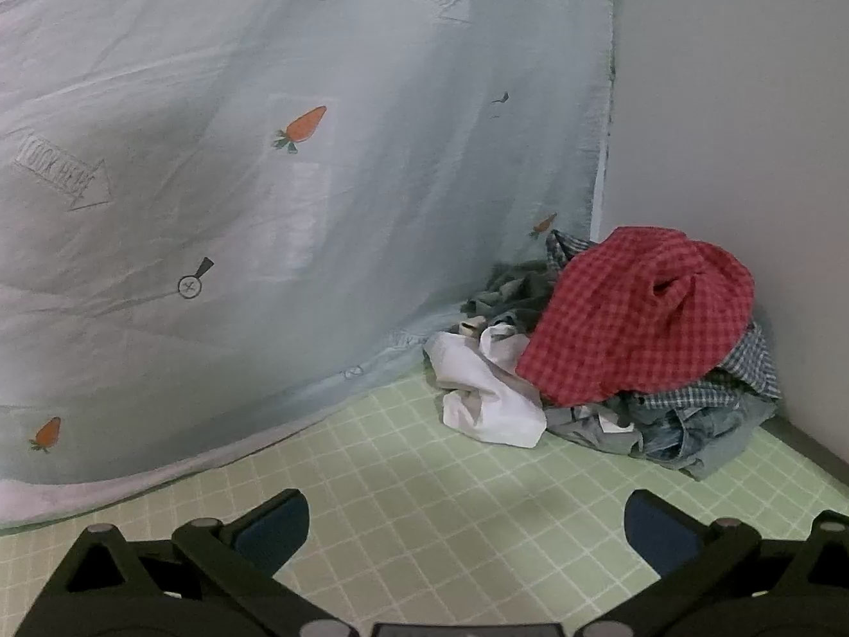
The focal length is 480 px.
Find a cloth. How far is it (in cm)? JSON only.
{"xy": [490, 404], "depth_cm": 53.5}
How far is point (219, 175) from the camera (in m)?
0.432
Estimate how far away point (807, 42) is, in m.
0.402
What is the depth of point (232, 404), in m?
0.525
